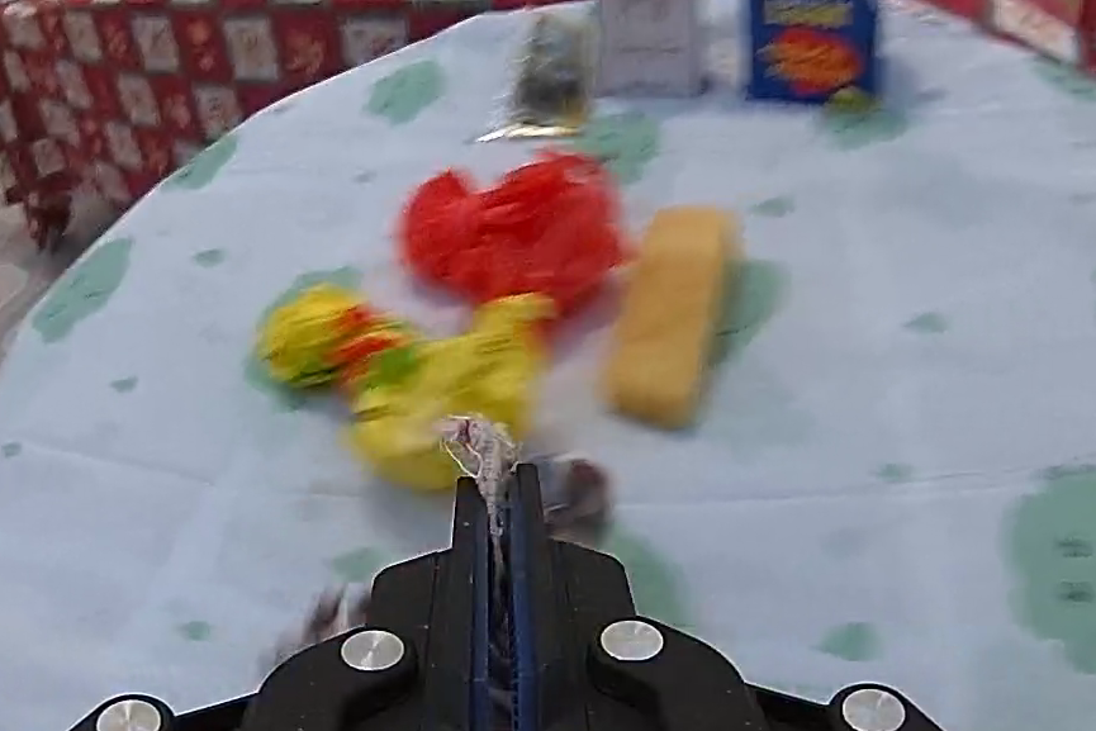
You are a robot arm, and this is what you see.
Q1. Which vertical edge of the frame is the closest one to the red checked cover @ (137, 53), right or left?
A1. left

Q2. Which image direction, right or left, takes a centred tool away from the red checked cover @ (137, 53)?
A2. right

